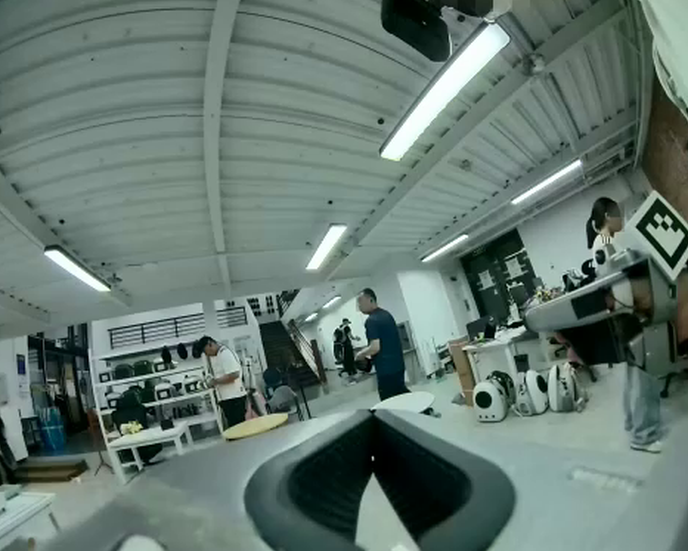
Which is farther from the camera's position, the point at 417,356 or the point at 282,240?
the point at 417,356

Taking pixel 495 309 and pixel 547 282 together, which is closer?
pixel 547 282

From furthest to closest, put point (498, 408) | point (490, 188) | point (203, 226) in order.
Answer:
point (490, 188) > point (203, 226) > point (498, 408)

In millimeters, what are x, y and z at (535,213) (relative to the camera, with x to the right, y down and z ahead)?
(3698, -1304, 3452)

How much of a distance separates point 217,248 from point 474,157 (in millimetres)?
3275

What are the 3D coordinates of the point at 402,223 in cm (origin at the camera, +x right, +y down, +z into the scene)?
(95.8, -87.0, 360.0)

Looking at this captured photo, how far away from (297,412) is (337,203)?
2.99m

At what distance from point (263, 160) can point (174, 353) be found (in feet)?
10.23

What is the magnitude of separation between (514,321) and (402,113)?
2904 millimetres

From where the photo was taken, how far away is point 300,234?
3236mm

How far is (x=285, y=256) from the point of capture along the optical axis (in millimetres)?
3716

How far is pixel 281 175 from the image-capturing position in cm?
206.5

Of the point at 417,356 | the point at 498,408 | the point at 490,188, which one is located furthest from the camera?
the point at 417,356

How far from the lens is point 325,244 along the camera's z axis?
2.73 metres

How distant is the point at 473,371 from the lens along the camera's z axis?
7.007 feet

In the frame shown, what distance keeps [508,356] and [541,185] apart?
8.299ft

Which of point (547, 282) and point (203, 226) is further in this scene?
point (547, 282)

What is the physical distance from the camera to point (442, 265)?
16.403ft

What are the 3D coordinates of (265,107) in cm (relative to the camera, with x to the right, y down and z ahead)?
(-57.3, -119.8, 137.4)

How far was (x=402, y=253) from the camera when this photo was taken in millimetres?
4712

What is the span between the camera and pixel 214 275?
371.7 cm

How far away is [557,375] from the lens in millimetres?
1314

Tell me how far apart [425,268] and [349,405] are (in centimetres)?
332.7
